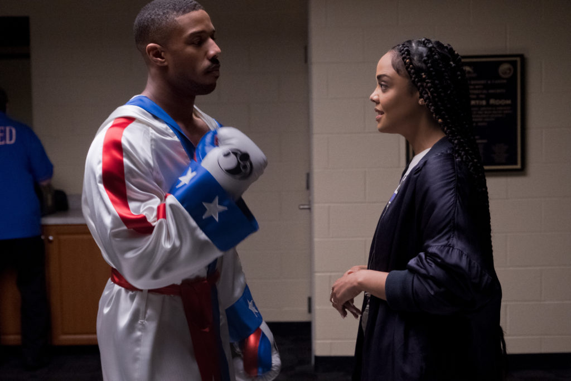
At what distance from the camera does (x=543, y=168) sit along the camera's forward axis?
2967 millimetres

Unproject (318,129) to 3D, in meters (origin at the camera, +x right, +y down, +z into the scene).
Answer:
(0.18, -0.35, 2.95)

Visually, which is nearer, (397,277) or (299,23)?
(397,277)

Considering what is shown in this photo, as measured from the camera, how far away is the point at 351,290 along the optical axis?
1.24 meters

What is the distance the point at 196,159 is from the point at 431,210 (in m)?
0.52

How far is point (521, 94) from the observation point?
9.53 feet

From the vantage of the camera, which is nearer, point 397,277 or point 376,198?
point 397,277

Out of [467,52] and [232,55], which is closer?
[467,52]

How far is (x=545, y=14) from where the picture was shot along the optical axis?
289 cm

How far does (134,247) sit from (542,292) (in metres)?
2.70

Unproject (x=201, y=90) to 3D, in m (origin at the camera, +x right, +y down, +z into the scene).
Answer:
(-0.21, -0.24, 1.27)

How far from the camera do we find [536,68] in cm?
292

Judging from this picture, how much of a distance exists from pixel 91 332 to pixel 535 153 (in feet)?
9.58

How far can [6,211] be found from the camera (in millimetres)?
3088

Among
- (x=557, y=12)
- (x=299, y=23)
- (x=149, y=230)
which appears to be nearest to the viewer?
(x=149, y=230)

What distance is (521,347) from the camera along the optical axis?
120 inches

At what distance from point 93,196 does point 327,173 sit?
1973 millimetres

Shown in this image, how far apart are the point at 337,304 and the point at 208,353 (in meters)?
0.33

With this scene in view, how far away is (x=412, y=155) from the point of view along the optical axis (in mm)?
2934

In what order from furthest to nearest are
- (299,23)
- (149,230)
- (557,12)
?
(299,23) > (557,12) > (149,230)

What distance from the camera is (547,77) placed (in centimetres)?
292

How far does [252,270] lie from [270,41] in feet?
5.42

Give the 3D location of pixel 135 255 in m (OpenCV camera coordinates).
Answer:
(-0.30, 0.13, 1.06)
